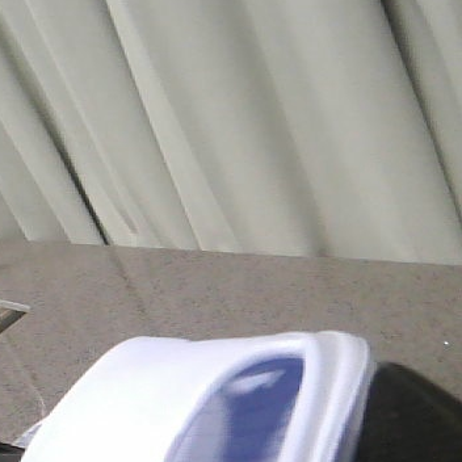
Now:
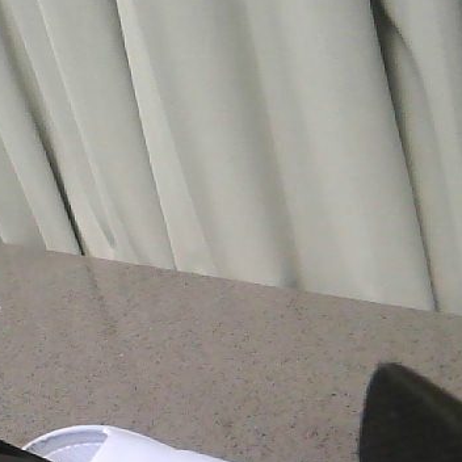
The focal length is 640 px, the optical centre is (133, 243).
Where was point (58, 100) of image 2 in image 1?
[59, 91]
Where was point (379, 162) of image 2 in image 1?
[395, 115]
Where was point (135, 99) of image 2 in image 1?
[135, 80]
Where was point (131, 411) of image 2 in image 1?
hidden
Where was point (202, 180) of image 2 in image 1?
[213, 156]
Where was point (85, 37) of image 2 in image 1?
[76, 24]
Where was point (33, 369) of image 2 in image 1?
[65, 368]
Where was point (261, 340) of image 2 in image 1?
[292, 315]
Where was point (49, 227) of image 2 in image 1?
[69, 220]
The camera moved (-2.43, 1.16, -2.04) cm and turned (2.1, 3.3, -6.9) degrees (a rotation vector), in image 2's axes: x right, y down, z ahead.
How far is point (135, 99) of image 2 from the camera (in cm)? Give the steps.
Same point in image 1: (135, 80)
Lens distortion: small
With the camera's turn undone = (135, 80) rotated by (-2.1, -3.3, 6.9) degrees = (116, 104)
Disparity in x = 116 - 135 = -19 px
Pixels from centre = 116 - 133 = -17 px
Depth = (focal length * move right - pixels from centre * move ahead) / disparity = (640 * (-2.43) - (-17) * (-2.04)) / (-19) = (-1555.2 - 34.68) / (-19) = -1589.88 / (-19) = 83.7 cm
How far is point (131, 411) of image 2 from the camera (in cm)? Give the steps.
Same point in image 1: hidden, so can't triangulate
Estimated depth ~ 66.0 cm
